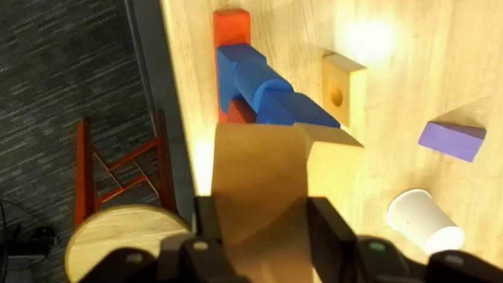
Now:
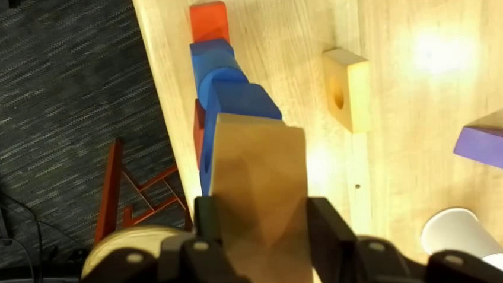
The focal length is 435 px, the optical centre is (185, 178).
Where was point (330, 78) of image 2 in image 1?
[328, 79]
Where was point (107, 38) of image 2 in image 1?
[77, 17]
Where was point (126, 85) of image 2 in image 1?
[94, 65]
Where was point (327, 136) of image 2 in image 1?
hidden
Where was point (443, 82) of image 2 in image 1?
[415, 85]
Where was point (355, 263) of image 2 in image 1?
on the gripper
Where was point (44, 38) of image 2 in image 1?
[10, 14]
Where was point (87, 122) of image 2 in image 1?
[54, 101]
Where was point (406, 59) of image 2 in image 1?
[388, 64]
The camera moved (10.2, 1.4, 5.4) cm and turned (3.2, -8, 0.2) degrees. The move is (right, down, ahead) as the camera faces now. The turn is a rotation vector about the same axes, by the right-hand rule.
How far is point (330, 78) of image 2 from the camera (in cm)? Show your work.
Match in image 1: (328, 79)
Lens distortion: small
Corrected for the turn = (328, 79) rotated by (-3.2, 8, -0.2) degrees = (397, 99)
Disparity in x = 397 − 330 = 67 px
Pixels from centre = 397 − 185 = 212 px
Depth = (focal length × move right − pixels from centre × move ahead) ÷ disparity = (435 × 10.2 − 212 × 5.4) ÷ 67 = (4437 − 1144.8) ÷ 67 = 3292.2 ÷ 67 = 49.1 cm
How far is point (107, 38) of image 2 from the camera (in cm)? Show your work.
Match in image 1: (77, 17)
Lens distortion: small
Corrected for the turn = (77, 17) rotated by (-3.2, 8, -0.2) degrees = (141, 48)
Disparity in x = 141 − 107 = 34 px
Pixels from centre = 141 − 185 = -44 px
Depth = (focal length × move right − pixels from centre × move ahead) ÷ disparity = (435 × 10.2 − (-44) × 5.4) ÷ 34 = (4437 − (-237.6)) ÷ 34 = 4674.6 ÷ 34 = 137.5 cm
